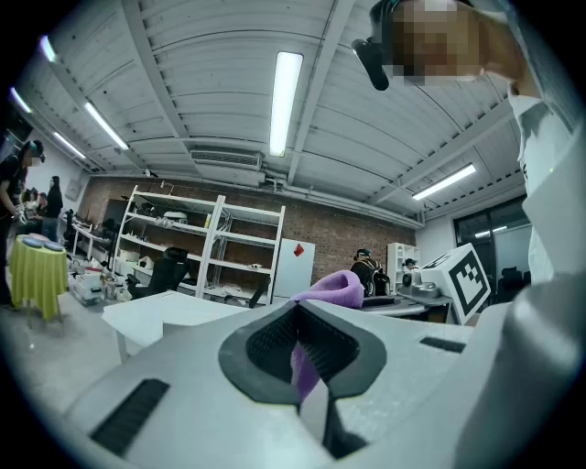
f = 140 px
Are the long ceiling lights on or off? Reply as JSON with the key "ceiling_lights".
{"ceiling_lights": "on"}
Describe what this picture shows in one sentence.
A fisheye view over a gripper's dark jaws and a soft purple item, in a workshop-like room with white shelves, a brick wall and several people.
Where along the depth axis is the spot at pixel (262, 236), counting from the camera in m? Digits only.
2.61
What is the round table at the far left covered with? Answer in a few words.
A yellow-green tablecloth
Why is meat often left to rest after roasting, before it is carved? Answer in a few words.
So it keeps its juices
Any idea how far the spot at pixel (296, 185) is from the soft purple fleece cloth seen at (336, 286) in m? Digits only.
3.03
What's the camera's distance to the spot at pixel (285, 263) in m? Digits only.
1.98
